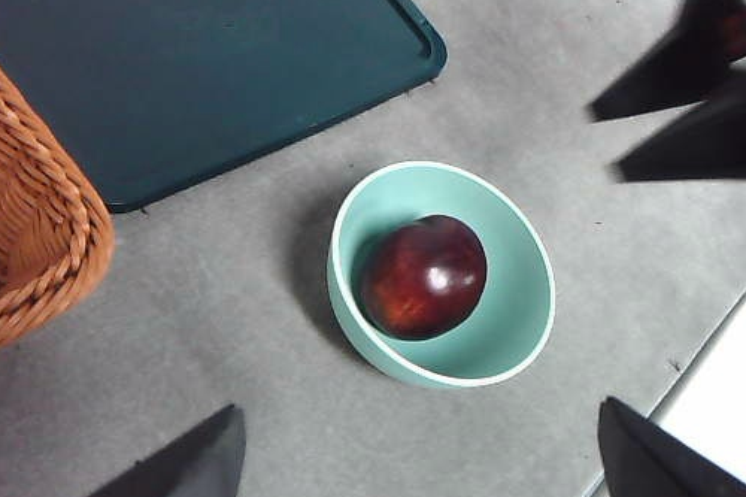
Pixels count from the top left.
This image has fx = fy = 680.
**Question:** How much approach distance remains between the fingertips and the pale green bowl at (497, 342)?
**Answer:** 21.1cm

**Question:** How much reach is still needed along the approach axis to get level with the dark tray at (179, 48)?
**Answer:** 29.8cm

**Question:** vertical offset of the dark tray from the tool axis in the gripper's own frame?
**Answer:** Up: 4.7cm

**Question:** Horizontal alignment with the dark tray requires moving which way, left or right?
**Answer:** Left

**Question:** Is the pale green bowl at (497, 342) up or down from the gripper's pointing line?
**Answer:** Down

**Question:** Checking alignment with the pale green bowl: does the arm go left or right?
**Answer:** Right

